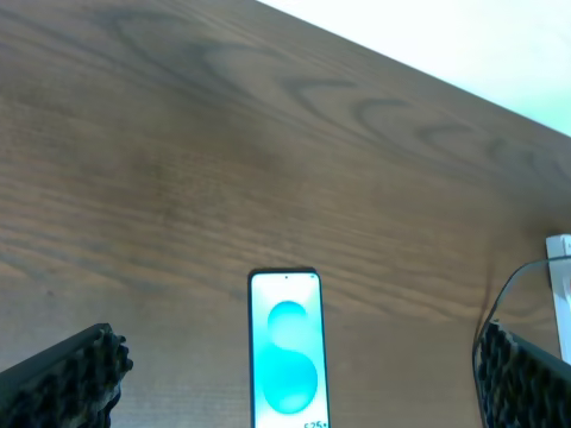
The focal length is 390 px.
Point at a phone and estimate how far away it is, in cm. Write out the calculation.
Position in the image: (288, 362)
Edges: (249, 349), (324, 347)
Span in pixels = √((324 - 249)² + (349 - 347)²) = 75 px
Physical span ≈ 7.4 cm
Distance from the camera = focal length · physical span / span in pixels = 390 · 7.4 / 75 = 38.5 cm
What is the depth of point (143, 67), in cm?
37.5
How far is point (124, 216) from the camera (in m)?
0.34
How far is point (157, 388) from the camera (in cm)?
31.4
